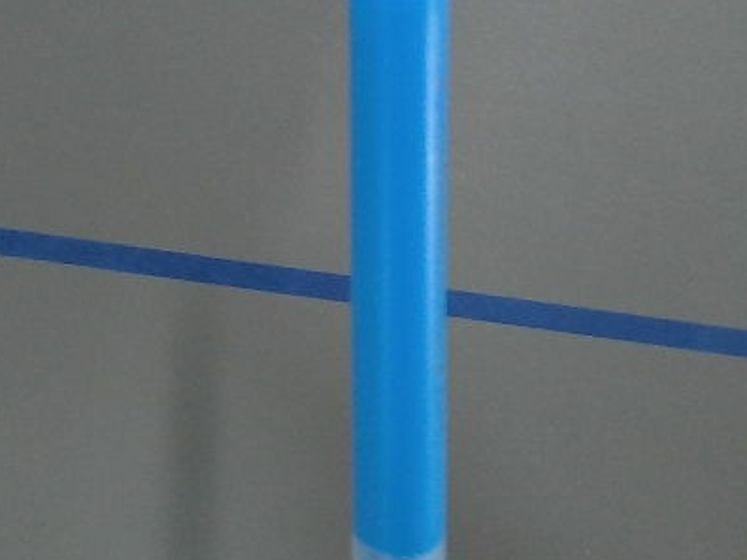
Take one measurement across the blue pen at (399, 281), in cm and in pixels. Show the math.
Real size ≈ 1.3 cm
Endpoints: (353, 281), (446, 281)
Apparent size = 446 - 353 = 93 px
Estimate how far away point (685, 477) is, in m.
0.31
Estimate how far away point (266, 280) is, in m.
0.31
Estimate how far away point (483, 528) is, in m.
0.31
